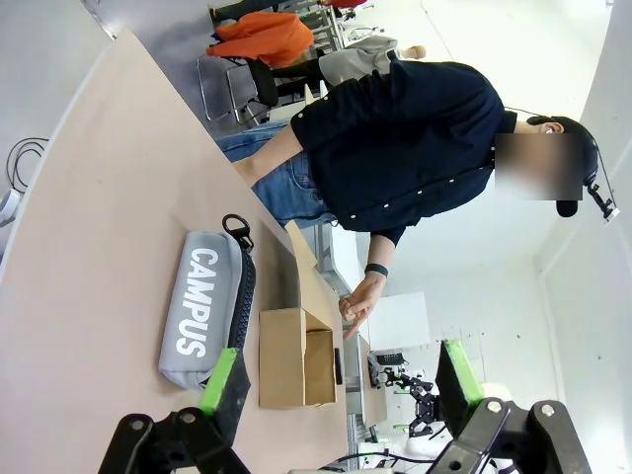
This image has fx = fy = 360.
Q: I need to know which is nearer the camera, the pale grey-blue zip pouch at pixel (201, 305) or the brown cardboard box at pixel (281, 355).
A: The pale grey-blue zip pouch, I think.
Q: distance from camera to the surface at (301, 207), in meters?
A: I'd estimate 0.932 m.
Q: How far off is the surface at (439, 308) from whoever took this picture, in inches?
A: It's roughly 138.8 in from the lens.
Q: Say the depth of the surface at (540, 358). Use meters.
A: It's 2.950 m away.
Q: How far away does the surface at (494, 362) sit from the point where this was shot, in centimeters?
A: The camera is 311.1 cm from the surface at (494, 362).
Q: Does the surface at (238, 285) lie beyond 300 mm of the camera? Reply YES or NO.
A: YES.
